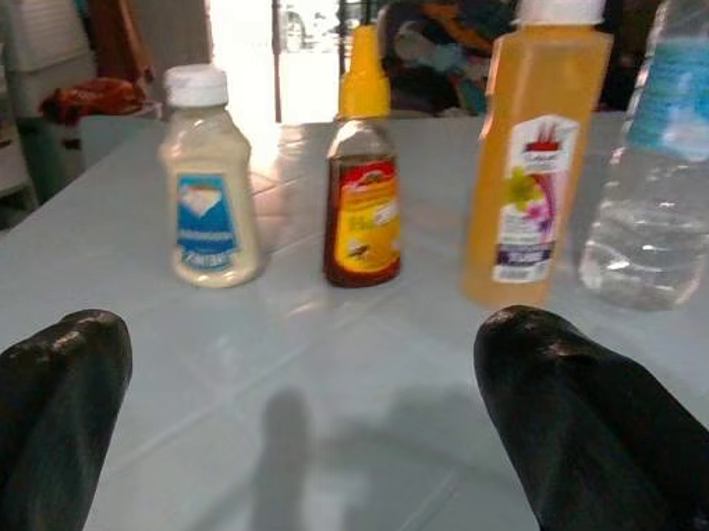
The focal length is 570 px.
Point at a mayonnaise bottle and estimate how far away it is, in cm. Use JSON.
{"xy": [205, 154], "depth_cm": 35.7}
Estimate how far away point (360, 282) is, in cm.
38.9
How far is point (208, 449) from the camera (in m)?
0.266
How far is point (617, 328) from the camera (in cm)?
33.7
